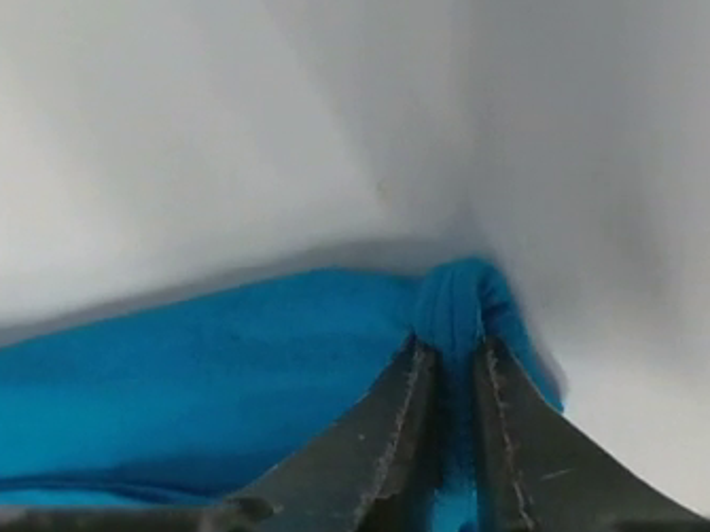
how far between point (x=552, y=458) and the blue t-shirt at (x=168, y=397)
Answer: 5in.
Depth to the blue t-shirt at (x=168, y=397), please.
Answer: 8in.
Between point (x=34, y=92) and point (x=579, y=109), what's the distance?
Answer: 4in.
From the camera's point of view, which is nearer: point (x=694, y=187) or point (x=545, y=477)?
Answer: Point (x=545, y=477).
Looking at this photo, would you say point (x=579, y=109) is nearer to the camera than point (x=552, y=458)? Reply YES or NO.
Answer: NO.
Compared with point (x=90, y=450), is point (x=289, y=162) farther from the camera? Reply YES or NO.
Answer: NO.
distance from camera to point (x=34, y=92)?
Answer: 7in.
dist point (x=289, y=162) to point (x=90, y=450)?
Answer: 4in.
